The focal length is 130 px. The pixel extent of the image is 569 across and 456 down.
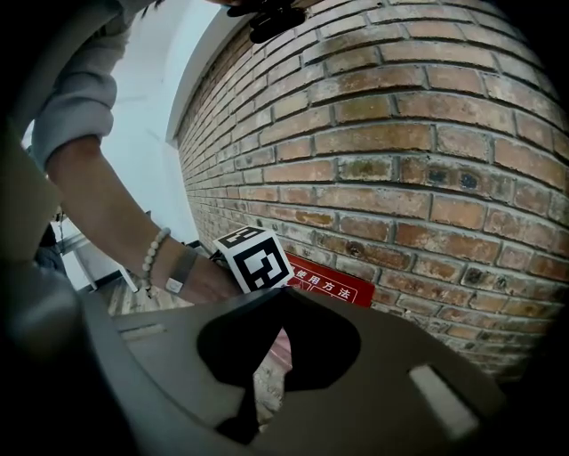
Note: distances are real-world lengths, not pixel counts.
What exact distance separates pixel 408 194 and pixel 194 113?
1.232 metres

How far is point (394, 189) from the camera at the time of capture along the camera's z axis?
206mm

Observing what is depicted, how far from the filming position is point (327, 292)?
11.00 inches

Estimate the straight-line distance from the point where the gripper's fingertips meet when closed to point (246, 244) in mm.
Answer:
58

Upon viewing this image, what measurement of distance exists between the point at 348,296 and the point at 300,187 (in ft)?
0.948

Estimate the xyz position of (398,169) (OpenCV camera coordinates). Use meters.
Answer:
(0.203, -0.100, 0.189)

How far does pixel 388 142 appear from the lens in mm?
182

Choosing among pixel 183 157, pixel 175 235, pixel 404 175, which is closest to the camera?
pixel 404 175

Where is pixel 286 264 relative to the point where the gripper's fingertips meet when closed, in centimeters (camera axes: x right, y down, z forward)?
(0.9, -0.5, 5.4)

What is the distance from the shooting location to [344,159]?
0.818ft

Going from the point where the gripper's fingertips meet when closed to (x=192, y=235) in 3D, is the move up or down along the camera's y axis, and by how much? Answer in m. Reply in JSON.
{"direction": "down", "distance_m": 0.080}

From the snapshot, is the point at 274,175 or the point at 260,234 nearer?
the point at 260,234

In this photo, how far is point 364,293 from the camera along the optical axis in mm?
258

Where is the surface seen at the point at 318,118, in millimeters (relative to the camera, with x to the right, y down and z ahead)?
(74, -238, 247)

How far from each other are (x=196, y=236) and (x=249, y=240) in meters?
1.878

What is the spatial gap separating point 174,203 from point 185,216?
21.4 centimetres

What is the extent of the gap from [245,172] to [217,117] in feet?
1.188

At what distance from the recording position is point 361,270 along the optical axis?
30.6 cm

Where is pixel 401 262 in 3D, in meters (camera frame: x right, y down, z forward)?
(0.251, 0.079, 0.233)

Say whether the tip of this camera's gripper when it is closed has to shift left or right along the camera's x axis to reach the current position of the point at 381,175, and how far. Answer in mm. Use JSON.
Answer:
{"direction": "right", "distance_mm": 188}

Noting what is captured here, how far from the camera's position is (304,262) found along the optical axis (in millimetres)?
385

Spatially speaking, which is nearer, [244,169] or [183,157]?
[244,169]

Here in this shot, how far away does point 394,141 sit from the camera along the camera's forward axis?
6.89 inches

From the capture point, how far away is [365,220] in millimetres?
264

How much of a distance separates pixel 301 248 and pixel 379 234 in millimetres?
231

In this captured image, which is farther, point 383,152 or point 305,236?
point 305,236

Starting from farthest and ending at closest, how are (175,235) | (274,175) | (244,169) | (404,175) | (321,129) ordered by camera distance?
(175,235) → (244,169) → (274,175) → (321,129) → (404,175)
